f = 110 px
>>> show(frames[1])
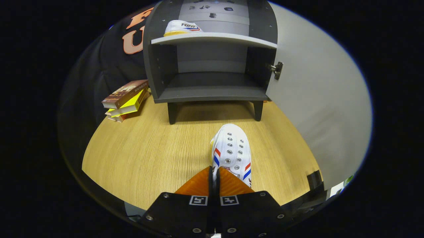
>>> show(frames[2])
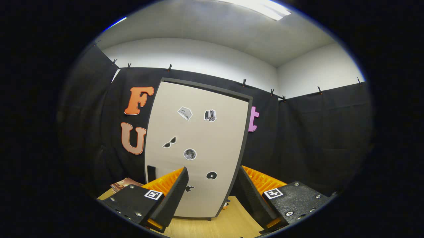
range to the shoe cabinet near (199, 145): 14.5 inches
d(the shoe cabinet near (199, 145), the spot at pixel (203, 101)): 7.1 inches
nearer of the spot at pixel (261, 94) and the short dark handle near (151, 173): The short dark handle near (151, 173)
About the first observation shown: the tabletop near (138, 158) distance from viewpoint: 9.8 inches
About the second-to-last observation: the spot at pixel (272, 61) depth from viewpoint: 9.0 inches
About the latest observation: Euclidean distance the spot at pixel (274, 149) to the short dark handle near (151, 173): 43.8 inches
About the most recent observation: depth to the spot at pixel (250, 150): 40.3 inches
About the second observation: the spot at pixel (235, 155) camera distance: 15.6 inches
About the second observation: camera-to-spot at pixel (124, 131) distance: 30.1 inches
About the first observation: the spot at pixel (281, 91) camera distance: 8.9 inches
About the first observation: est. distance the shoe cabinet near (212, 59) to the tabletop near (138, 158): 20.6 inches
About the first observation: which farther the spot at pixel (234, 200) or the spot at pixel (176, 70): The spot at pixel (176, 70)
